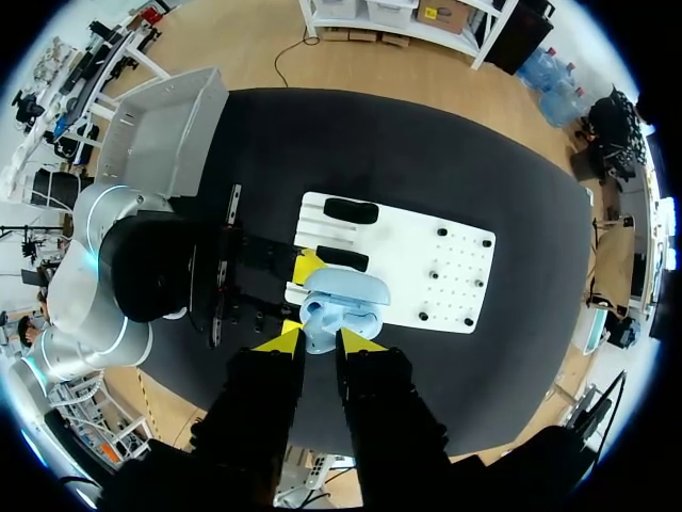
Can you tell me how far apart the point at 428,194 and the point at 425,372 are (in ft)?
0.909

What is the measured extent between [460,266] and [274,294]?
275mm

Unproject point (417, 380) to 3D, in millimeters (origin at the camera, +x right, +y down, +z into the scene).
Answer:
(146, 213, 301)

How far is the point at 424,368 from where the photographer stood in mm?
298

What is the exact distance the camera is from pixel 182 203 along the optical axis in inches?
13.33

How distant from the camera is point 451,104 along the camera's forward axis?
0.961 meters

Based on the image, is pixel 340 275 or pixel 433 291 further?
pixel 433 291

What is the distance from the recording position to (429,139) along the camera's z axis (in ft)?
0.950

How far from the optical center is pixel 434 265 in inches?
11.32

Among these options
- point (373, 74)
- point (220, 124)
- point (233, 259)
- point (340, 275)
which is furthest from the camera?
point (373, 74)

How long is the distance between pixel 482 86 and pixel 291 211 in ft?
5.187

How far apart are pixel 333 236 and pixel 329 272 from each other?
0.185 metres

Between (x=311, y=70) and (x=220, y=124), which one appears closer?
(x=220, y=124)

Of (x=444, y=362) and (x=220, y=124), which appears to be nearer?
(x=444, y=362)

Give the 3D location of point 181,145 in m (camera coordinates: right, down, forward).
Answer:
(-0.209, -0.148, 0.249)

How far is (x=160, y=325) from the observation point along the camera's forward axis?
0.357 meters

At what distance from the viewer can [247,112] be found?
0.320 metres

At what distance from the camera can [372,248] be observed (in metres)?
0.297

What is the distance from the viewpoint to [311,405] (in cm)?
32.4

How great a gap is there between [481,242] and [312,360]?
312 millimetres

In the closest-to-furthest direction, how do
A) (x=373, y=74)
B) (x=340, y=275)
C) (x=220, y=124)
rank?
(x=340, y=275) < (x=220, y=124) < (x=373, y=74)

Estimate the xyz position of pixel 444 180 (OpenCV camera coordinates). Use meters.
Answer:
(0.173, -0.100, 0.289)

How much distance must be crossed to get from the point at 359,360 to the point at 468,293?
28.3 cm
